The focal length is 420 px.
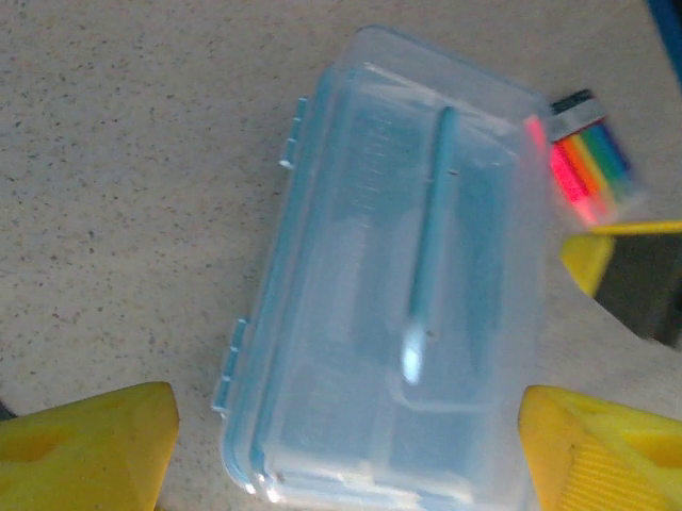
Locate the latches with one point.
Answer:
[230, 367]

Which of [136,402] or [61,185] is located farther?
[61,185]

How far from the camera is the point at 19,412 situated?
9.69 inches

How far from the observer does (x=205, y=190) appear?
1.011 feet

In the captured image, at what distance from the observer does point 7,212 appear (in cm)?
26.7

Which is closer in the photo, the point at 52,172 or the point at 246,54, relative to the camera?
the point at 52,172

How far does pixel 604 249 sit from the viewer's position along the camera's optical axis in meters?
0.220

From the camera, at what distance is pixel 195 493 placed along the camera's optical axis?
26.4cm

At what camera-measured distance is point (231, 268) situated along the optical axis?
301 millimetres

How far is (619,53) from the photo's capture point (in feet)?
1.622

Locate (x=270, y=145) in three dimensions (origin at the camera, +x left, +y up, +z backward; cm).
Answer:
(5.7, 8.8, -33.2)

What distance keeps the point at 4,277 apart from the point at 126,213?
8.1 centimetres

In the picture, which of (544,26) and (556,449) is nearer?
(556,449)

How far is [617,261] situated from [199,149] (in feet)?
0.930

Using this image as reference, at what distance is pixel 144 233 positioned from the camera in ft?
0.949

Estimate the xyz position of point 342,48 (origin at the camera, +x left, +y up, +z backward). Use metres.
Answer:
(-0.002, 0.188, -0.375)

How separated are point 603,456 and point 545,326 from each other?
342 mm

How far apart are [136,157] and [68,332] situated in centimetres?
12.9
